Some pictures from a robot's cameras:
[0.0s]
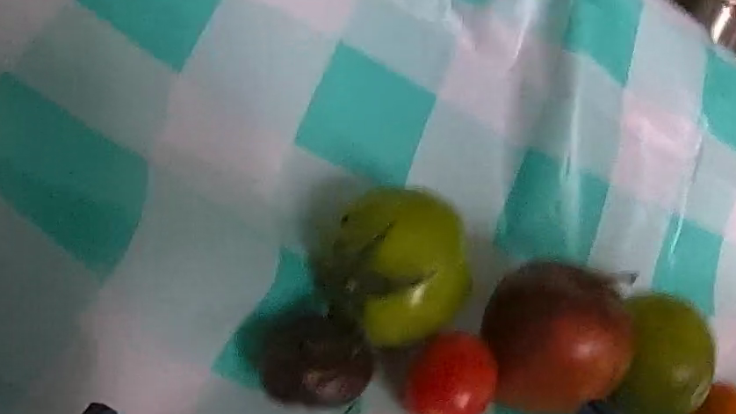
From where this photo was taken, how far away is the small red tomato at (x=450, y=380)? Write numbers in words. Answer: Eighteen centimetres.
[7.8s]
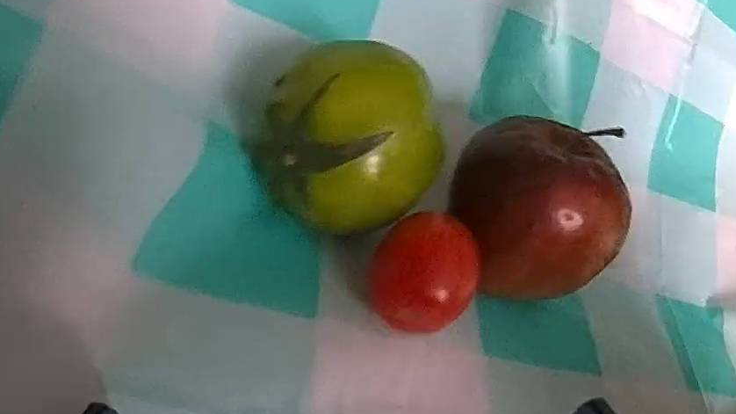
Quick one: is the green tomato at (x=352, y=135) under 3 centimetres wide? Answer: No.
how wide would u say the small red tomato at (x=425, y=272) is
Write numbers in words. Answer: Three centimetres.
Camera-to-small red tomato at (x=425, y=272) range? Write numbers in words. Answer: Fifteen centimetres.
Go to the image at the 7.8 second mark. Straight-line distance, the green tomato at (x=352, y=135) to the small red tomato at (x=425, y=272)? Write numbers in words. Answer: Four centimetres.
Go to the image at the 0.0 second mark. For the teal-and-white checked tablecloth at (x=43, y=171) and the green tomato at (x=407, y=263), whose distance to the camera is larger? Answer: The green tomato.
